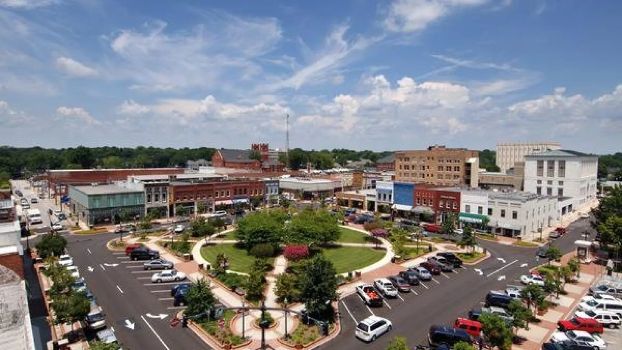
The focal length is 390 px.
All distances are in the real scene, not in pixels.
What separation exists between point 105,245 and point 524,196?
7266 centimetres

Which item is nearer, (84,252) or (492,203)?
(84,252)

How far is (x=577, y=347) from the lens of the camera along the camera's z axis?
28.9 metres

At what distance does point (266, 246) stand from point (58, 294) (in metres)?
24.9

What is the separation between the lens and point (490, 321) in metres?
26.8

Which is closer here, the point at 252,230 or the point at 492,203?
the point at 252,230

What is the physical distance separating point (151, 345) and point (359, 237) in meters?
42.7

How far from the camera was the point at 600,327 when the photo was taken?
1283 inches

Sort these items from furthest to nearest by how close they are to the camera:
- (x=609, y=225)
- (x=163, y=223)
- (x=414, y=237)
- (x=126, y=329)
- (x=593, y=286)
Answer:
(x=163, y=223) → (x=414, y=237) → (x=609, y=225) → (x=593, y=286) → (x=126, y=329)

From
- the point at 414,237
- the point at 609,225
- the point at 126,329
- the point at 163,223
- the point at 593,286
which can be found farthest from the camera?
the point at 163,223

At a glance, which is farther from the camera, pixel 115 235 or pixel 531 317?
pixel 115 235

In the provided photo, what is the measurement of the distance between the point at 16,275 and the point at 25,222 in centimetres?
5727

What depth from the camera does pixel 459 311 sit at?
36281 mm

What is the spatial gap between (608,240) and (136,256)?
210 feet

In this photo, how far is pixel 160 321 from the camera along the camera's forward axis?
110 ft

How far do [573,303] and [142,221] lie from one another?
233 feet

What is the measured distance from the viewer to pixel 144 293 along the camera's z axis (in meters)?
40.2

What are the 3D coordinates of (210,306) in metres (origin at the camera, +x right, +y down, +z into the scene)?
(-8.36, 10.96, 32.34)

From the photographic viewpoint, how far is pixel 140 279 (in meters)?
44.5

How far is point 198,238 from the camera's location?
6531cm

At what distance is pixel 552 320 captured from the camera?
3469 centimetres

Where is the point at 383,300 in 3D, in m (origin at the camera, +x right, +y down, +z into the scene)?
(7.40, 12.77, 39.31)

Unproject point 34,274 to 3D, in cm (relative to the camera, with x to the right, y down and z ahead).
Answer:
(-3241, 1170, 4544)
